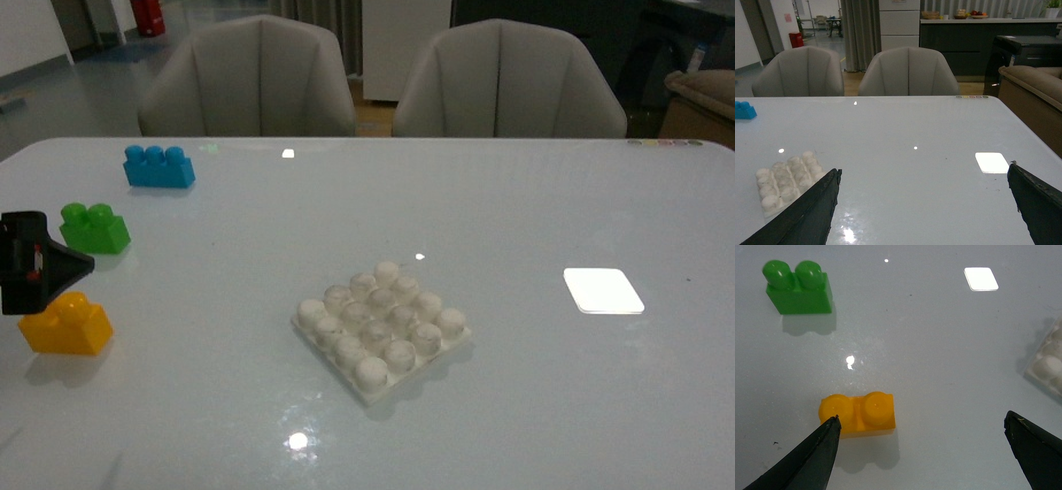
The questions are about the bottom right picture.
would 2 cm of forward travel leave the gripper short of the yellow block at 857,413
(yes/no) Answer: yes
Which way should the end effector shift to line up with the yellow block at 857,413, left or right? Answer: left
